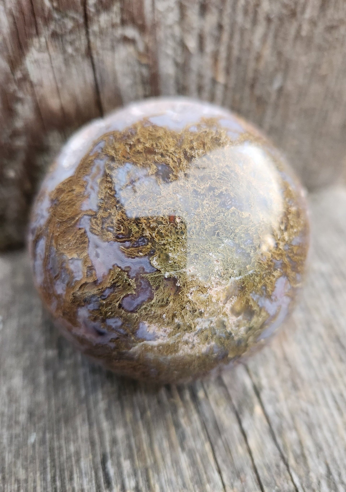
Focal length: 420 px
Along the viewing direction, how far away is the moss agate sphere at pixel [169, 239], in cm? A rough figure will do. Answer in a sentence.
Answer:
The estimated depth of the moss agate sphere at pixel [169, 239] from the camera is 8 cm.
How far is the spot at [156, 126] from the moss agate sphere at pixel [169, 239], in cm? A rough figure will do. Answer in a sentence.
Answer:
A string stretched from the spot at [156, 126] to the moss agate sphere at pixel [169, 239] would measure 3 cm.
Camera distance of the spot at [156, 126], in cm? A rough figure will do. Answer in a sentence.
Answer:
Relative to the camera, the spot at [156, 126] sits at a depth of 9 cm.
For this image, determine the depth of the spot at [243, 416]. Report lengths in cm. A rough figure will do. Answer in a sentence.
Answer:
The photo places the spot at [243, 416] at a depth of 11 cm.
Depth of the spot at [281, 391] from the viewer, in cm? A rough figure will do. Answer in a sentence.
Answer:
From the viewpoint of this photo, the spot at [281, 391] is 11 cm away.
